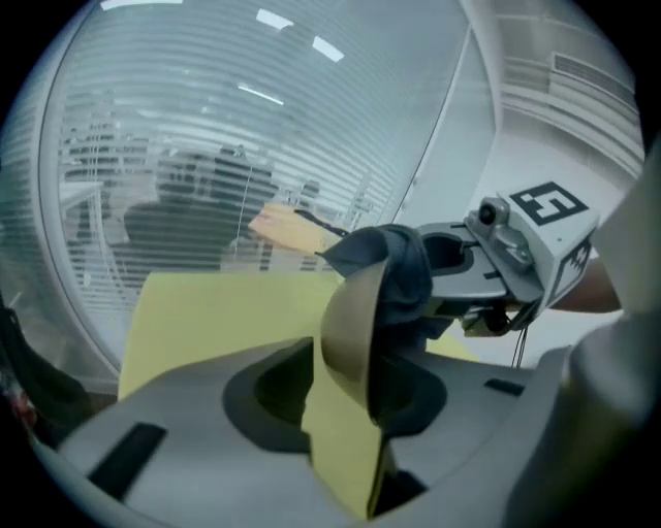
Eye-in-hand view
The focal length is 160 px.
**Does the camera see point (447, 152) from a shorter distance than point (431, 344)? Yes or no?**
no

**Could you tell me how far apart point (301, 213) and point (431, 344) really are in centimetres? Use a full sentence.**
The Euclidean distance from point (301, 213) to point (431, 344) measures 53.4 cm.

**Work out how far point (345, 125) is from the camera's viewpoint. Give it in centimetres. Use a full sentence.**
From the viewpoint of this photo, point (345, 125) is 32.1 cm away.

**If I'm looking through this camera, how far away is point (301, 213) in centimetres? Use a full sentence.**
In this image, the depth of point (301, 213) is roughly 41.3 cm.

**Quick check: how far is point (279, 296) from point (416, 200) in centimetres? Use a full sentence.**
Measured point to point, point (279, 296) and point (416, 200) are 61.4 cm apart.

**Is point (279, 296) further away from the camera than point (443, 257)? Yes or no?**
yes

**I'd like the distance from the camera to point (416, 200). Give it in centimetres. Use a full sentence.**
From where the picture was taken, point (416, 200) is about 56.2 cm away.

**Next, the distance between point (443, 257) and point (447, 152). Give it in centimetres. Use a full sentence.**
The distance separating point (443, 257) and point (447, 152) is roughly 65.5 cm.

